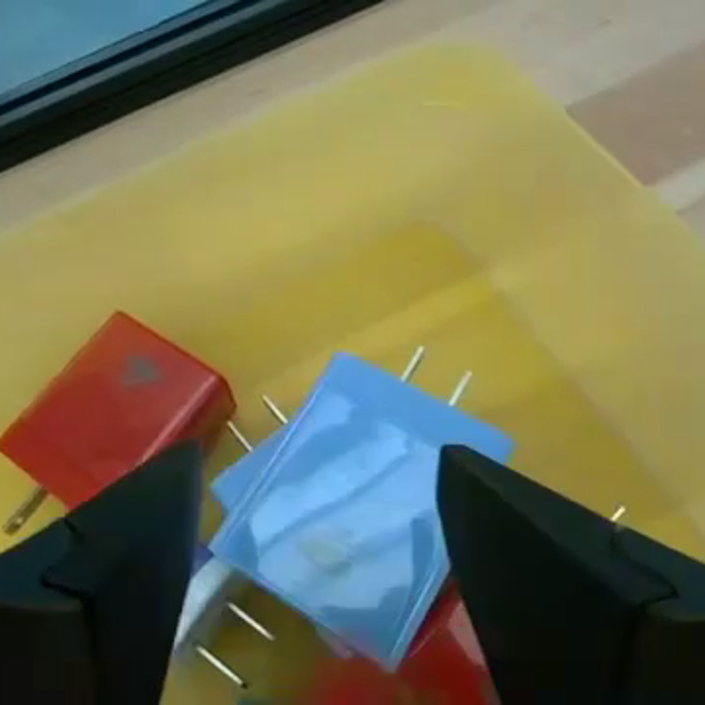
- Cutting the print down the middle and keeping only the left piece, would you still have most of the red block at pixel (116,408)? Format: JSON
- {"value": "yes"}
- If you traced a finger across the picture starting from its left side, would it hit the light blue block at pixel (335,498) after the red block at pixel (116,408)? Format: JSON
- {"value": "yes"}
